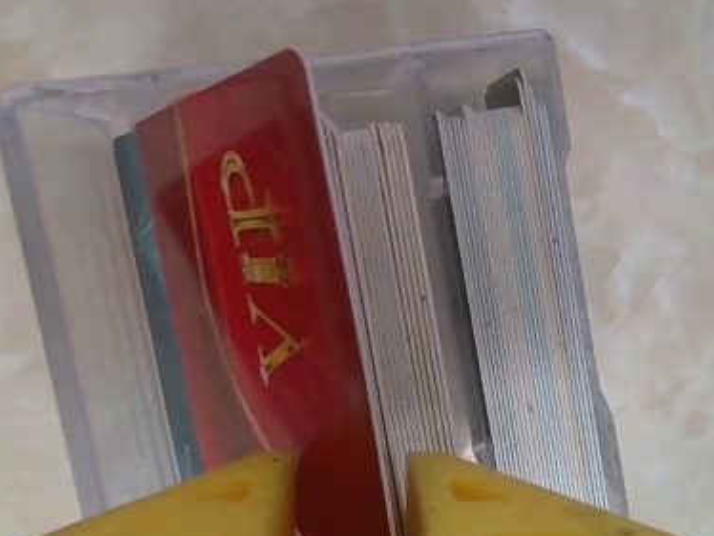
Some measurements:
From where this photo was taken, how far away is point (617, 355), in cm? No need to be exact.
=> approx. 21 cm
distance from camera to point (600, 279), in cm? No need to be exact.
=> approx. 21 cm
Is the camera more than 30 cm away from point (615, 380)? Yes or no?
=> no
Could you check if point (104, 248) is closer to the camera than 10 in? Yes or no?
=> yes
